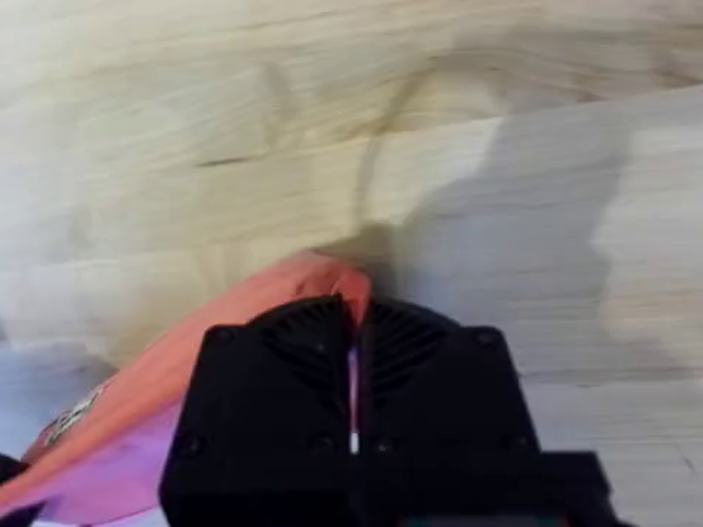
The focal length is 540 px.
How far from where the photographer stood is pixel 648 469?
0.913ft

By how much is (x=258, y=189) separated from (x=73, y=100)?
0.123 m

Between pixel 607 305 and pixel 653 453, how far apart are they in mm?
82

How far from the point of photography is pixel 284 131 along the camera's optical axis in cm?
28.5

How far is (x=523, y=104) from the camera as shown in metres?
0.258

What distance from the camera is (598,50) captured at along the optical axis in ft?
0.811

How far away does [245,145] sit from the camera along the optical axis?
0.956 ft

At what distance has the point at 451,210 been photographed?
0.275 m

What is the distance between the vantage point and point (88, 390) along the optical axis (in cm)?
34.2

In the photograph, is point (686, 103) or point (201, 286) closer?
point (686, 103)

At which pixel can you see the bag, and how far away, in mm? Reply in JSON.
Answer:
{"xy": [125, 426], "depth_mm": 254}

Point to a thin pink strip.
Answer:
(353,384)

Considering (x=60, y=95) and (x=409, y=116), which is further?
(x=60, y=95)

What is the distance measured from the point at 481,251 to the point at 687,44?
0.426 feet

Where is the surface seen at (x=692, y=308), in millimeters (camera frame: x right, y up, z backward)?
(164, -22, -259)

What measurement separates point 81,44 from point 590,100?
0.274 meters

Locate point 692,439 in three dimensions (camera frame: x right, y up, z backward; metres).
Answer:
(0.171, -0.089, -0.271)

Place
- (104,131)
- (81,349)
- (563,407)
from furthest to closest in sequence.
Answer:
(81,349), (104,131), (563,407)

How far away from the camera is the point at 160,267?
31.6 cm
